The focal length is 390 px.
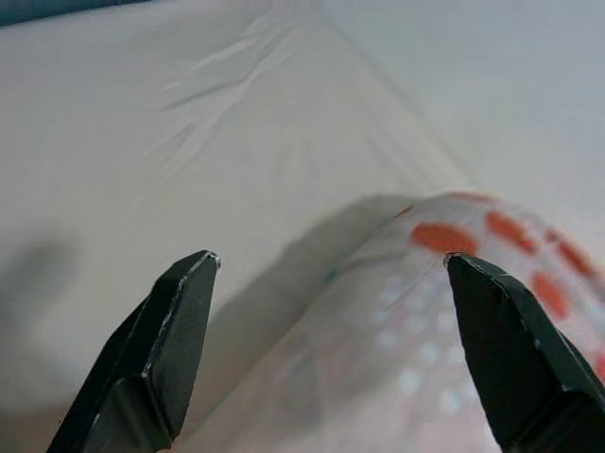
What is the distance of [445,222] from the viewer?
1.098 feet

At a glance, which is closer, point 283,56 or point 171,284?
point 171,284

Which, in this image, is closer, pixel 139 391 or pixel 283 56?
pixel 139 391

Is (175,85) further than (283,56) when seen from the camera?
No

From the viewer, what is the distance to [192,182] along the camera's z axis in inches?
13.28

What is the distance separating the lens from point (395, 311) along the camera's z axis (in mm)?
258

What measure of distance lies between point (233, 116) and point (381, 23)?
0.557 m

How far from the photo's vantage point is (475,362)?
0.307 feet

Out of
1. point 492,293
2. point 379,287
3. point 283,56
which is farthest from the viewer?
point 283,56

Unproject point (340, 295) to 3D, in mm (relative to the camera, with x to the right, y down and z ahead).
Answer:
(26, 53, 286)

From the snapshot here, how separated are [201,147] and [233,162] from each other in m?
0.035

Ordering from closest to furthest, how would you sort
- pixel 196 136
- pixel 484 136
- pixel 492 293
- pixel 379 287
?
pixel 492 293, pixel 379 287, pixel 196 136, pixel 484 136

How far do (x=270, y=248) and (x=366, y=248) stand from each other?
3.37 inches

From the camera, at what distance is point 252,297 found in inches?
11.59

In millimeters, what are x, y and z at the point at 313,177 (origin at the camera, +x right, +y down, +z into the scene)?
(9, -57, 463)

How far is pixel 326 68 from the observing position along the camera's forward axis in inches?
29.15

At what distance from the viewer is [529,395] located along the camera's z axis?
72 millimetres

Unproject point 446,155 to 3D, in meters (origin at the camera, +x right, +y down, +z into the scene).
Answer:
(0.312, -0.155, 0.848)

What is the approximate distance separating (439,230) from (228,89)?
313 mm

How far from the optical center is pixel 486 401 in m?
0.087

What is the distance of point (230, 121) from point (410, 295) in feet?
0.945

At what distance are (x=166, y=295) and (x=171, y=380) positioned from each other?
17mm

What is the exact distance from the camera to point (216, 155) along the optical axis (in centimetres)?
38.3
